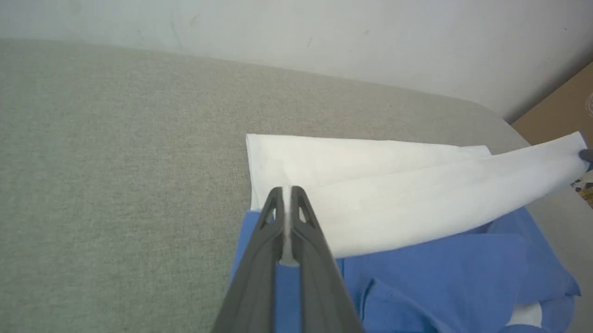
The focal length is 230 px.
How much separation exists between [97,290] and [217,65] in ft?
0.934

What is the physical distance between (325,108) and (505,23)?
0.639 m

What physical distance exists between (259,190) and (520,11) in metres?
0.809

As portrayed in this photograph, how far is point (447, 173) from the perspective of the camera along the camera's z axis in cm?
20.5

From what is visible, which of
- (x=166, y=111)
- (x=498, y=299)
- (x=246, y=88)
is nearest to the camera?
(x=498, y=299)

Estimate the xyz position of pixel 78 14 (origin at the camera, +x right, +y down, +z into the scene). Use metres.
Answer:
(-0.353, -0.266, 0.344)

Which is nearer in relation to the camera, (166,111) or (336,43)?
(166,111)

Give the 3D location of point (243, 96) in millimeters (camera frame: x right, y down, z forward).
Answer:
(-62, -95, 270)

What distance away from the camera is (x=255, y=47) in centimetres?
46.5

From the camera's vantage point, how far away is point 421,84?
65.8 centimetres

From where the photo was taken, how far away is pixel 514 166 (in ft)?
0.724

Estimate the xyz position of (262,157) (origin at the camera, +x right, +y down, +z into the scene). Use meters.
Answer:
(-0.031, -0.018, 0.213)

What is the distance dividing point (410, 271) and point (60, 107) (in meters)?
0.327

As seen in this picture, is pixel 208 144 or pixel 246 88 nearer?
pixel 208 144

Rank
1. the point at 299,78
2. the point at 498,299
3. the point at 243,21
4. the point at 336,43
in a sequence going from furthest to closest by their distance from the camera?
the point at 336,43
the point at 243,21
the point at 299,78
the point at 498,299

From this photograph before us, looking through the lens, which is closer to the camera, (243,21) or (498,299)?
(498,299)

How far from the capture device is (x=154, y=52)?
0.937 feet

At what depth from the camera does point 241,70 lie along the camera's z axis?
0.314 meters

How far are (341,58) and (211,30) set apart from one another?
11.42 inches

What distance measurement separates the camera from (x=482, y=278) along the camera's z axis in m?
0.180

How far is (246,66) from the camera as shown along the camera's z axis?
1.071ft

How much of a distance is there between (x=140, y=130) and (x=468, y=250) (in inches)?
12.10

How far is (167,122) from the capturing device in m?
0.211
